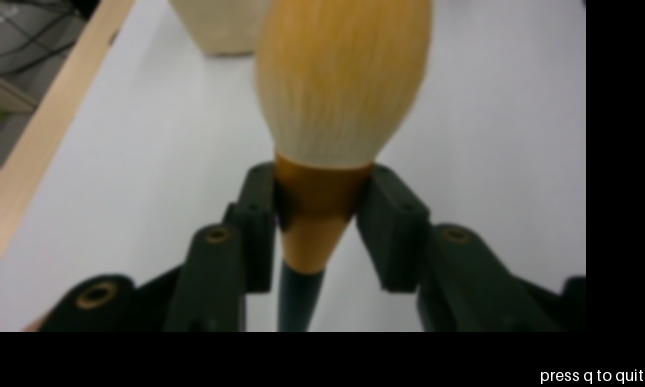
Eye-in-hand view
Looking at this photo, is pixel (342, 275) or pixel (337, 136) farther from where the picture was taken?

pixel (342, 275)

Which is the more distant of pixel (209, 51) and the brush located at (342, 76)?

pixel (209, 51)

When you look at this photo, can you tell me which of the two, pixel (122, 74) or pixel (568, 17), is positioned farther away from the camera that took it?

pixel (122, 74)

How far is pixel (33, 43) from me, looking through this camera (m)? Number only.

1.679

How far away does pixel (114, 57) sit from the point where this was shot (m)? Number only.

0.374

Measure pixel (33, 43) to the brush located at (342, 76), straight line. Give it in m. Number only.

2.288

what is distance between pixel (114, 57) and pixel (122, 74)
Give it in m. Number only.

0.038

